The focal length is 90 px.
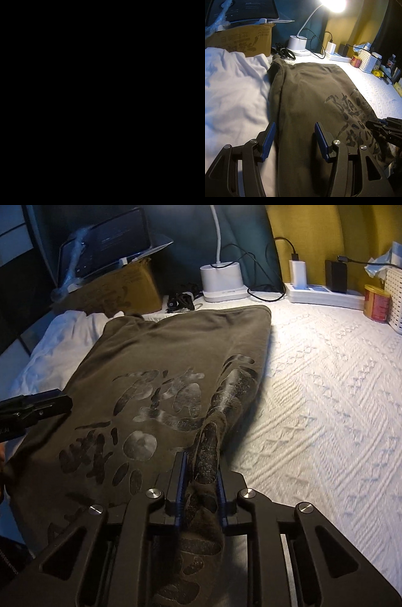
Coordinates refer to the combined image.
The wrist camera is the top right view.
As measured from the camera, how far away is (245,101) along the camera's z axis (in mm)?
133

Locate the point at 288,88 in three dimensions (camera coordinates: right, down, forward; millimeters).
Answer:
(-25, -18, 156)

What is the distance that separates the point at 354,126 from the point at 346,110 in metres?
0.04

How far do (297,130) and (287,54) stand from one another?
0.972 feet

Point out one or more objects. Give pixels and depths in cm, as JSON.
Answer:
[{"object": "cardboard box", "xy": [243, 41], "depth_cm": 19.3}, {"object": "crumpled white garment", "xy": [220, 94], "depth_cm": 11.0}, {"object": "olive-brown shirt", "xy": [311, 94], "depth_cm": 17.6}]

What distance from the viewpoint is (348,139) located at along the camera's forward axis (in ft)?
0.41

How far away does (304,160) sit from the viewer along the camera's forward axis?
0.09 meters

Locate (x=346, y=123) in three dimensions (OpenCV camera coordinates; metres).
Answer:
(0.077, 0.043, 0.149)

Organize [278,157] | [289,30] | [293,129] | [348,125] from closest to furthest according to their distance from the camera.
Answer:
[278,157]
[293,129]
[348,125]
[289,30]

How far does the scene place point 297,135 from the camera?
112mm

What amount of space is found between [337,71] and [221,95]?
312 millimetres

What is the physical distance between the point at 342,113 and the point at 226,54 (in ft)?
0.95

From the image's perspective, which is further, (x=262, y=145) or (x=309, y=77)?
(x=309, y=77)

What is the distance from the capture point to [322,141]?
8.5 centimetres

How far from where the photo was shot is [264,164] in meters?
0.09

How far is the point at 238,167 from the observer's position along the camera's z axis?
0.07 metres

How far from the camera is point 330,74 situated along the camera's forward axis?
275 mm
